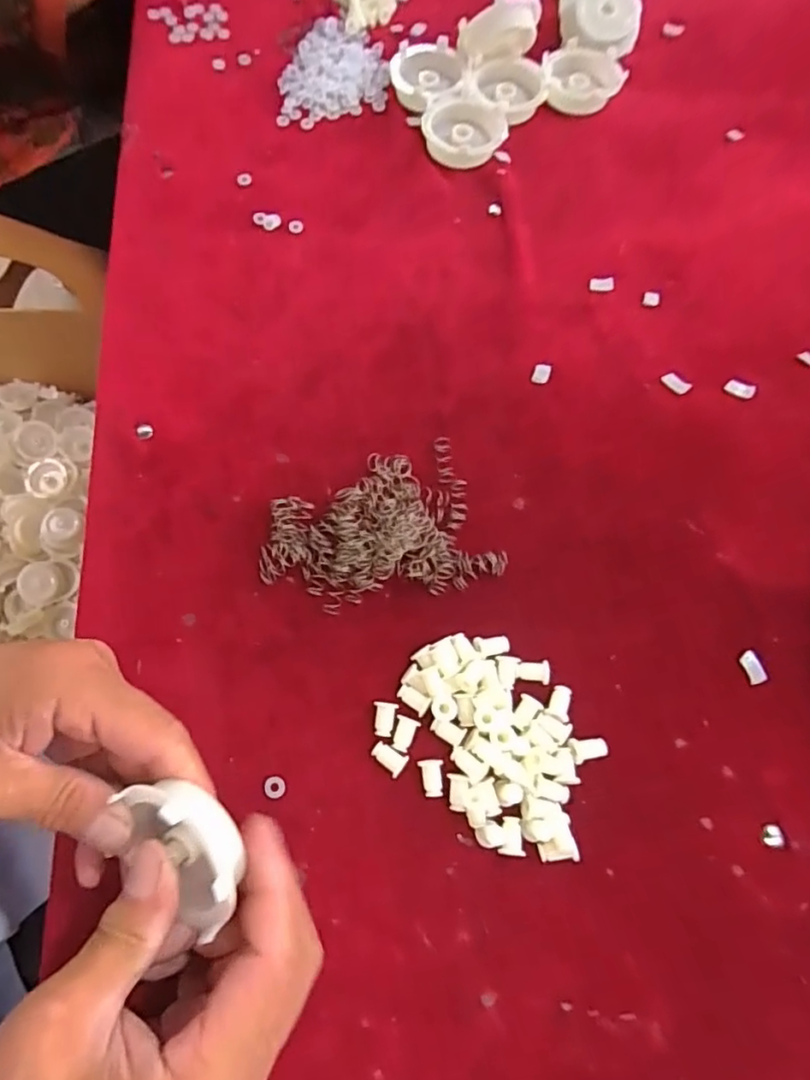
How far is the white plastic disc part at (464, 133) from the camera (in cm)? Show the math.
Opposite edges: (421, 131), (509, 131)
True span ≈ 6.3 cm
Span in the image = 509 - 421 = 88 px
Focal length ≈ 610 px
Depth = focal length · true span / span in the image = 610 · 6.3 / 88 = 43.7 cm
